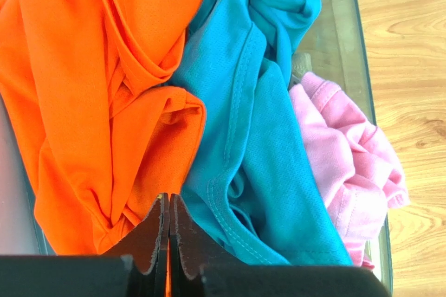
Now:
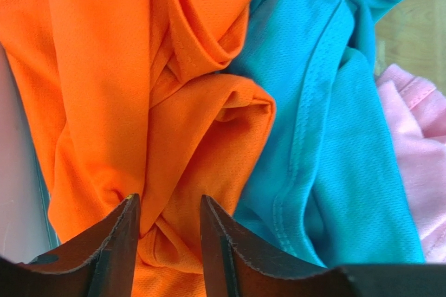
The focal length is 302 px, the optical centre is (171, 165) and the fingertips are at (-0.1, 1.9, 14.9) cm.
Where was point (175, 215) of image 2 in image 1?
[137, 204]
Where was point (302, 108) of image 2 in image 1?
[233, 110]
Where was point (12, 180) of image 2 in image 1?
[2, 182]
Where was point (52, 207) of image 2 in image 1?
[37, 206]
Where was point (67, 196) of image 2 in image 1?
[49, 196]
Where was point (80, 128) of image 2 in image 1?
[56, 138]
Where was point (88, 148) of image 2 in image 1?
[64, 154]
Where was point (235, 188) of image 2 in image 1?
[179, 175]
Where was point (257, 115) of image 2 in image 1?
[192, 116]
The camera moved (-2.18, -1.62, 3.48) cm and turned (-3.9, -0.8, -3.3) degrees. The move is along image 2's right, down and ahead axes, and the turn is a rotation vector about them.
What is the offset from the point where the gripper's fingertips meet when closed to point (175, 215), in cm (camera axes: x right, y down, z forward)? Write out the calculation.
Same point in image 1: (137, 204)
Lens distortion: small
With the camera's turn undone = (137, 204) rotated by (3.9, 0.8, 3.3) degrees = (140, 181)
Shift in x = 140 - 175 = -35 px
Pixels from centre = 140 - 171 = -31 px
Depth = (focal length × move right - pixels from centre × move ahead) / shift = (302 × (-2.18) - (-31) × 3.48) / (-35) = (-658.36 - (-107.88)) / (-35) = -550.48 / (-35) = 15.7 cm
Right of the camera = (x - centre x) × depth / focal length = (175 - 171) × 15.7 / 302 = 0.2 cm
Down from the camera = (y - centre y) × depth / focal length = (215 - 165) × 15.7 / 302 = 2.6 cm
From the fingertips = (right, down, depth) - fingertips = (0.2, 2.6, 15.7) - (-0.1, 1.9, 14.9) = (0.3, 0.7, 0.8) cm
Between the fingers? maybe
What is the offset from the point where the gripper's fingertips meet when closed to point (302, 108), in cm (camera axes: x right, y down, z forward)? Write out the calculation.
Same point in image 1: (233, 110)
Lens distortion: small
With the camera's turn undone = (233, 110) rotated by (3.9, 0.8, 3.3) degrees = (242, 92)
Shift in x = 242 - 302 = -60 px
Pixels from centre = 242 - 171 = 71 px
Depth = (focal length × move right - pixels from centre × move ahead) / shift = (302 × (-2.18) - 71 × 3.48) / (-60) = (-658.36 - 247.08) / (-60) = -905.44 / (-60) = 15.1 cm
Right of the camera = (x - centre x) × depth / focal length = (302 - 171) × 15.1 / 302 = 6.5 cm
Down from the camera = (y - centre y) × depth / focal length = (108 - 165) × 15.1 / 302 = -2.8 cm
From the fingertips = (right, down, depth) - fingertips = (6.5, -2.8, 15.1) - (-0.1, 1.9, 14.9) = (6.6, -4.7, 0.2) cm
Between the fingers? no
